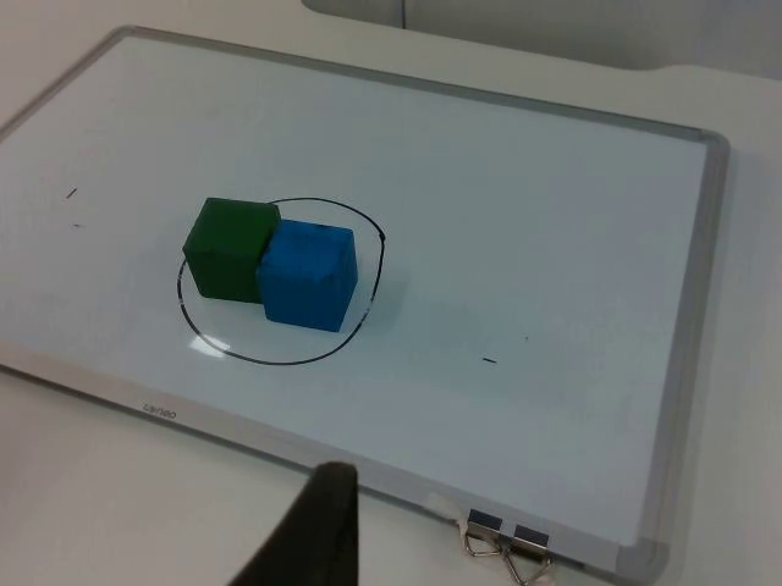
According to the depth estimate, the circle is 47.4 centimetres from the camera.
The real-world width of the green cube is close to 5.2 centimetres.
